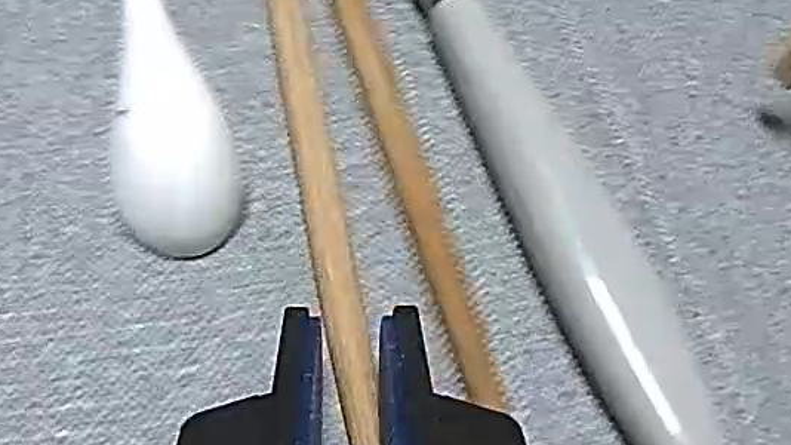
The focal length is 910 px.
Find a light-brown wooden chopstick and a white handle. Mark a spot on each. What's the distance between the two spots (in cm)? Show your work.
Light-brown wooden chopstick: at (408, 168), depth: about 15.6 cm
White handle: at (613, 309), depth: about 13.4 cm
Difference in the image plane: about 3.7 cm
Depth difference = 15.6 - 13.4 = 2.2 cm
Total distance = sqrt(difference in the image plane^2 + depth difference^2) = sqrt(3.7^2 + 2.2^2) = 4.3 cm
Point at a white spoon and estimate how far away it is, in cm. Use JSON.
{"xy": [169, 141], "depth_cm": 14.2}
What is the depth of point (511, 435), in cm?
9.5
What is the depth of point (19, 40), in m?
0.167
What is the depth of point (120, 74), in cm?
15.2
